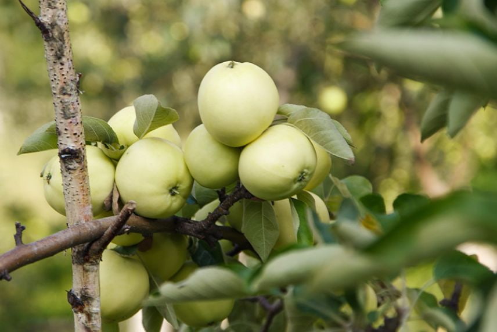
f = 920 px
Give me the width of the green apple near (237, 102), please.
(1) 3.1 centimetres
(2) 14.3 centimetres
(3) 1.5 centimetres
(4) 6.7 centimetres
(4) 6.7 centimetres
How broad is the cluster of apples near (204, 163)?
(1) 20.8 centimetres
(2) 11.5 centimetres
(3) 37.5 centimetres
(1) 20.8 centimetres
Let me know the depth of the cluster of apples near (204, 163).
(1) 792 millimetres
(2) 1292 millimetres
(1) 792 millimetres
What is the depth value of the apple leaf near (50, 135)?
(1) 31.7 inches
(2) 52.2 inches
(1) 31.7 inches
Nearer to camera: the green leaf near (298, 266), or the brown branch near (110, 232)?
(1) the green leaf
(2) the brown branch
(1) the green leaf
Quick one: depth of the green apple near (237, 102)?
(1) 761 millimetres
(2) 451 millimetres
(1) 761 millimetres
